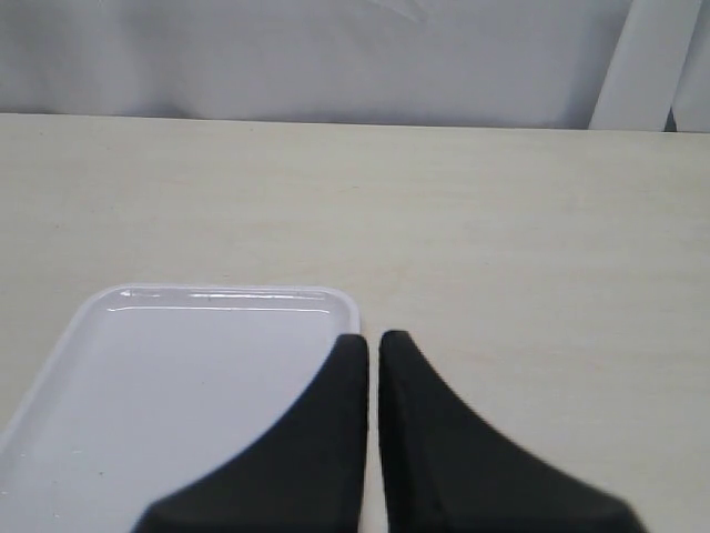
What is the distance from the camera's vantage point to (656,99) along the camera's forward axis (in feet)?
2.04

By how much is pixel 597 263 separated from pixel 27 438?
0.44 meters

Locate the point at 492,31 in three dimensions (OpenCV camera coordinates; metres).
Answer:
(0.158, -0.244, 0.630)

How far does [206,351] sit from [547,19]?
510 mm

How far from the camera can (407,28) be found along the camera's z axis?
0.64 m

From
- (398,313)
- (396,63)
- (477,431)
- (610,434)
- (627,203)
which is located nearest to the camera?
(477,431)

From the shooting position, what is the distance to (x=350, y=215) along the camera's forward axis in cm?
52.5

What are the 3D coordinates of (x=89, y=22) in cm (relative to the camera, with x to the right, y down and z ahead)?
(-31.3, -26.3, 65.5)

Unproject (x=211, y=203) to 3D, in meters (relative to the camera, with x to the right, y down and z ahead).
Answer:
(-0.140, -0.040, 0.538)

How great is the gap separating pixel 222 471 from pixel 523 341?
0.35 m

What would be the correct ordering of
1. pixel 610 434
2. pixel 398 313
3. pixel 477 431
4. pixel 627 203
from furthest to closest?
1. pixel 627 203
2. pixel 398 313
3. pixel 610 434
4. pixel 477 431

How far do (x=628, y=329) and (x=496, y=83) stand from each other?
1.207ft

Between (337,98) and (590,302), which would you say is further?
(337,98)

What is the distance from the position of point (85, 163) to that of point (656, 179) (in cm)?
61.9

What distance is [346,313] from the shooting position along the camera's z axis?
1.312 feet

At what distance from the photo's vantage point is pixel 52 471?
31.6 cm

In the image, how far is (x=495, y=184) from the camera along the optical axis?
22.85 inches

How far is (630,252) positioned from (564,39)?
0.28 m

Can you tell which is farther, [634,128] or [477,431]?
[634,128]

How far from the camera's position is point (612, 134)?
0.69 meters

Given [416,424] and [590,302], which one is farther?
[590,302]

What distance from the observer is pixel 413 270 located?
0.45m

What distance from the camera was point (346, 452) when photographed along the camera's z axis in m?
0.07
